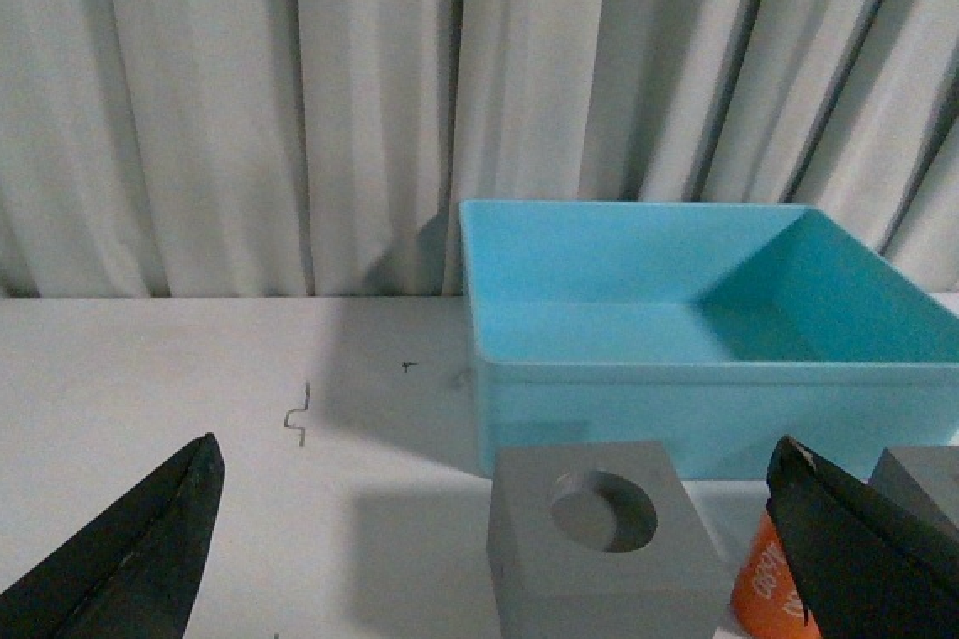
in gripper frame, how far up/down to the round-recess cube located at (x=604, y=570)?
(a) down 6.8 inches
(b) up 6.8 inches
a
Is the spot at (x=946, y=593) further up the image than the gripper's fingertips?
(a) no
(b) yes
a
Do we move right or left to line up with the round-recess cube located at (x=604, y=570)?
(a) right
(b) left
a
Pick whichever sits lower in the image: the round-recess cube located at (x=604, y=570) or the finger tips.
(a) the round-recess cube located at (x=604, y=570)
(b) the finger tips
a
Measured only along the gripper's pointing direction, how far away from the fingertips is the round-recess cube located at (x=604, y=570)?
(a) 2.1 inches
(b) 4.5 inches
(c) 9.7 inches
b
